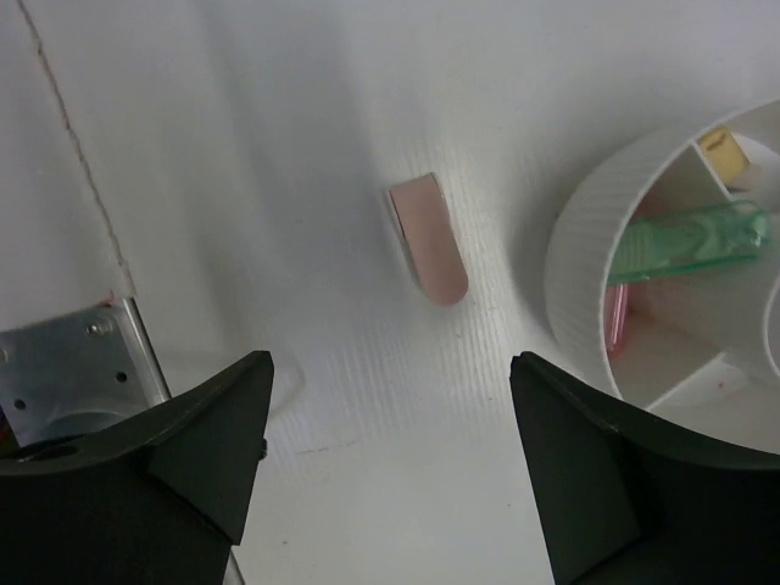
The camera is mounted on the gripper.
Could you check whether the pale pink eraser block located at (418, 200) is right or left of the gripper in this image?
right

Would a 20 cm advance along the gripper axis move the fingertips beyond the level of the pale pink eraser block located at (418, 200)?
yes

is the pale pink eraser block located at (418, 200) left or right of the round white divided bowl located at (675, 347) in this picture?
left

